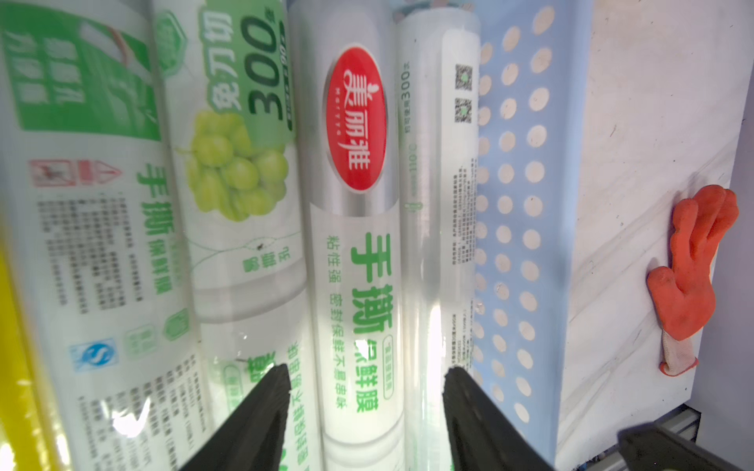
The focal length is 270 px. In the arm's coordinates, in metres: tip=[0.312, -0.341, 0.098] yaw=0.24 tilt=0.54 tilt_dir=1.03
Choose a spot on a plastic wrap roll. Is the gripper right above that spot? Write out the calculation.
Plastic wrap roll: pixel (438, 33)
Where the gripper would land: (344, 340)
Gap right in the picture ≈ 0.045 m
Gap up in the picture ≈ 0.134 m
Picture right, in the arm's axes = (cos(yaw), sin(yaw)) = (cos(0.24), sin(0.24)) = (0.971, 0.238)
Picture up, in the arm's axes = (-sin(yaw), cos(yaw)) = (-0.238, 0.971)
Move = gap right × picture right + gap up × picture up = 0.045 × (0.971, 0.238) + 0.134 × (-0.238, 0.971) = (0.012, 0.141) m
Target = tip + move = (0.312, -0.341) + (0.012, 0.141) = (0.324, -0.200) m
Length of the move = √(0.012² + 0.141²) = 0.142 m
Lined up (within 0.02 m)? 0.142 ≥ 0.02, so no
